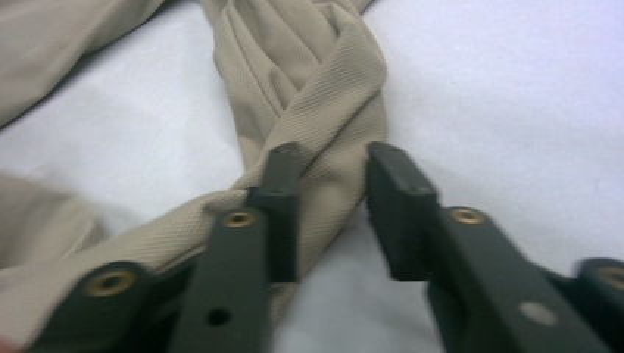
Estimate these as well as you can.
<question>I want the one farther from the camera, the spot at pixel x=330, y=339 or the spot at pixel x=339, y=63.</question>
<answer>Between the spot at pixel x=330, y=339 and the spot at pixel x=339, y=63, the more distant from the lens is the spot at pixel x=339, y=63.</answer>
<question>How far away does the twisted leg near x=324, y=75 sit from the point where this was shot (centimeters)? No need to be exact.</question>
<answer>In camera coordinates, the twisted leg near x=324, y=75 has a depth of 12 centimeters.</answer>
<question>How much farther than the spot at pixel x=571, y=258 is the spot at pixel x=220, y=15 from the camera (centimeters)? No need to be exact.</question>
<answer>The camera's distance to the spot at pixel x=220, y=15 is greater than its distance to the spot at pixel x=571, y=258 by 8 centimeters.</answer>
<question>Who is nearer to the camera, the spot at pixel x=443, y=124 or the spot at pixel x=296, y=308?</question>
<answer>The spot at pixel x=443, y=124 and the spot at pixel x=296, y=308 differ in depth, and the closer of them is the spot at pixel x=296, y=308.</answer>
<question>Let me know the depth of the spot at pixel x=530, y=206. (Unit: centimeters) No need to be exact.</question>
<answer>The spot at pixel x=530, y=206 sits 11 centimeters from the camera.</answer>
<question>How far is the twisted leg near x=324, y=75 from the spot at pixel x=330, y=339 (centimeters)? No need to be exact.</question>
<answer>The spot at pixel x=330, y=339 lies at a distance from the twisted leg near x=324, y=75 of about 9 centimeters.</answer>
